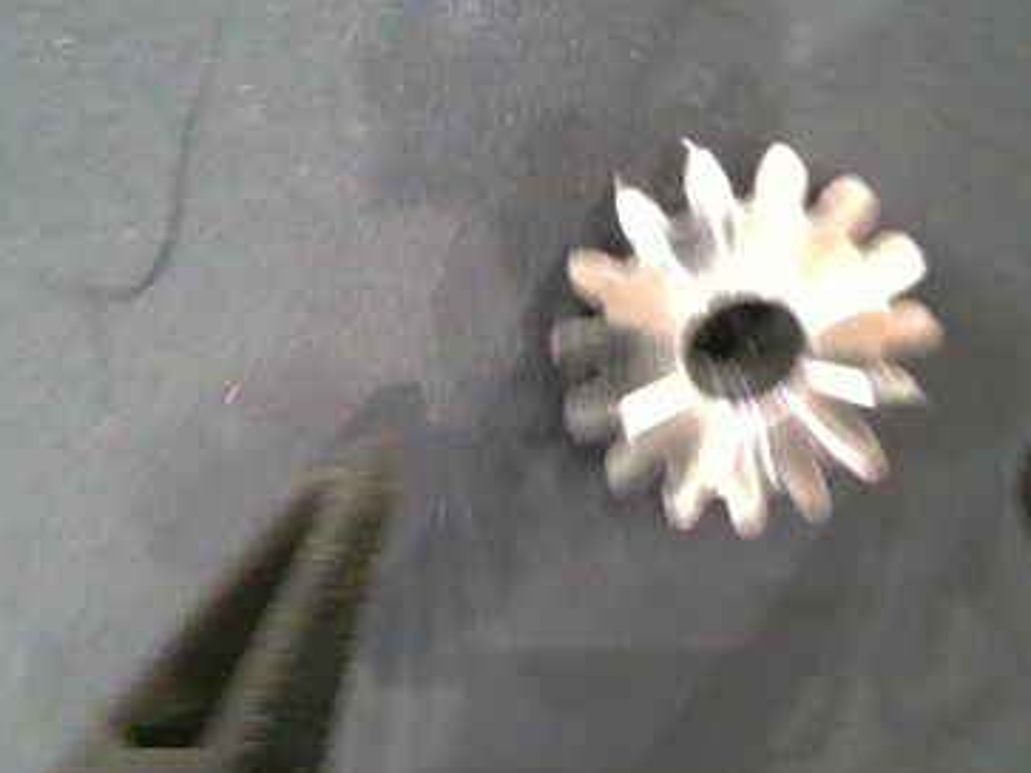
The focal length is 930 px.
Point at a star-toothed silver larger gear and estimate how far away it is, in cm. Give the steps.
Position in the image: (748, 333)
Opposite edges: (568, 262), (880, 406)
Apparent span = sqrt((880 - 568)^2 + (406 - 262)^2) = 344 px
Physical span: about 4.4 cm
Depth = focal length * physical span / apparent span = 930 * 4.4 / 344 = 11.9 cm
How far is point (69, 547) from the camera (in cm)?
16.2
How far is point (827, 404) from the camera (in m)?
0.122
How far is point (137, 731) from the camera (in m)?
0.078
